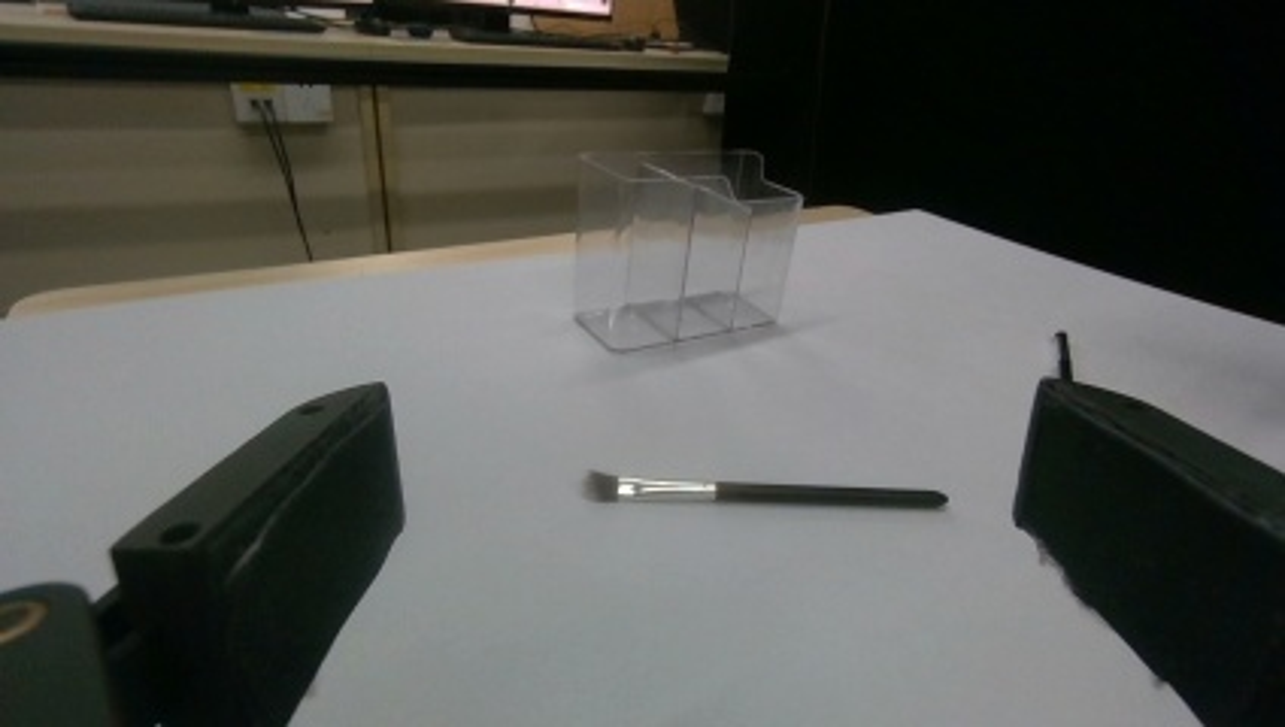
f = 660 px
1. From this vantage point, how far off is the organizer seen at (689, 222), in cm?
35.9 cm
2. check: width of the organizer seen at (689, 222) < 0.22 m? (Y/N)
Y
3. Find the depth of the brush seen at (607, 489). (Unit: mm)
277 mm
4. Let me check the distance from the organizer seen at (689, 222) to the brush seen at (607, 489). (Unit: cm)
15.9 cm
